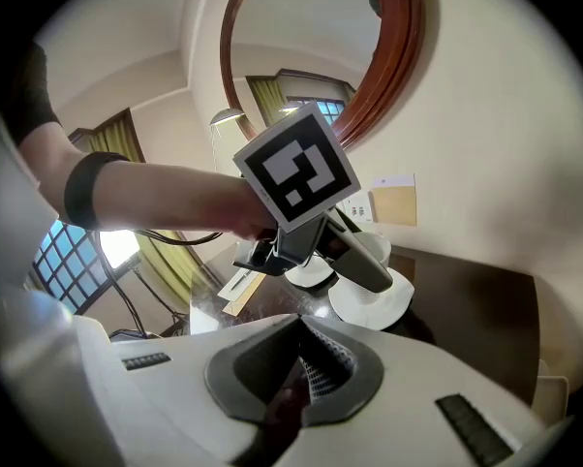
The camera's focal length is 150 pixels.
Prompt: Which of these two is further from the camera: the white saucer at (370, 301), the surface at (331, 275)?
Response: the surface at (331, 275)

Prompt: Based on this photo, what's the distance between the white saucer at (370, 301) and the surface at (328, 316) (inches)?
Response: 3.2 inches

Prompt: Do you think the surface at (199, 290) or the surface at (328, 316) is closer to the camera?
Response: the surface at (328, 316)

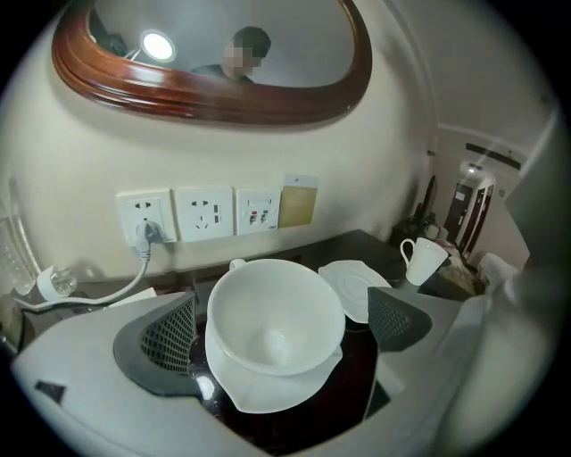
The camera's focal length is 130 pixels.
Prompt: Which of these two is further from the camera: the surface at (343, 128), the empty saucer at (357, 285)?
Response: the surface at (343, 128)

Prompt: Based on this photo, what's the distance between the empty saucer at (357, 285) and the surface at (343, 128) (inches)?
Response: 14.3 inches

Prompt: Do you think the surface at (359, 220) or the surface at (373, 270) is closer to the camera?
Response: the surface at (373, 270)

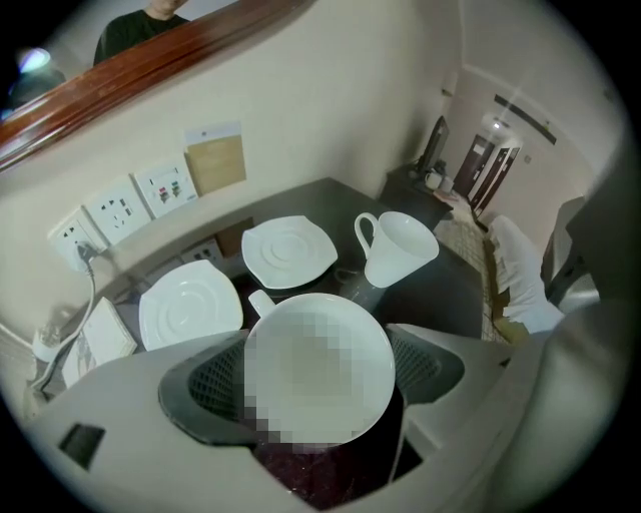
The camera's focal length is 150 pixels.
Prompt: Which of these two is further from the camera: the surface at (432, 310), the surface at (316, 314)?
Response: the surface at (432, 310)

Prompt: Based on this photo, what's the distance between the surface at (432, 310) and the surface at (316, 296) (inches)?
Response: 9.5 inches

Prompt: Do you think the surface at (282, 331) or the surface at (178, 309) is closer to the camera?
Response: the surface at (282, 331)

